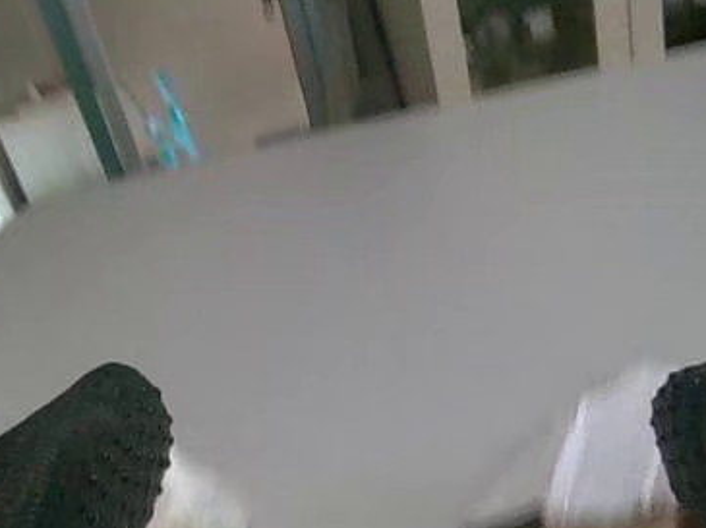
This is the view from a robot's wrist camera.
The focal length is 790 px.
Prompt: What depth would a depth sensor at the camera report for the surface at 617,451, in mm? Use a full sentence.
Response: The distance between the lens and the surface at 617,451 is 221 mm.

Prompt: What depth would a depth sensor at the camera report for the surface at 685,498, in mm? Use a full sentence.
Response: The distance between the lens and the surface at 685,498 is 96 mm.

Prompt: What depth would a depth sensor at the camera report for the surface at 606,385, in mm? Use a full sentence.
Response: The distance between the lens and the surface at 606,385 is 258 mm.

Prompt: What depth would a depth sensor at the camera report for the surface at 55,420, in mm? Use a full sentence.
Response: The distance between the lens and the surface at 55,420 is 82 mm.

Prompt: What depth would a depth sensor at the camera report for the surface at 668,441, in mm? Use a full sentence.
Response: The distance between the lens and the surface at 668,441 is 100 mm.

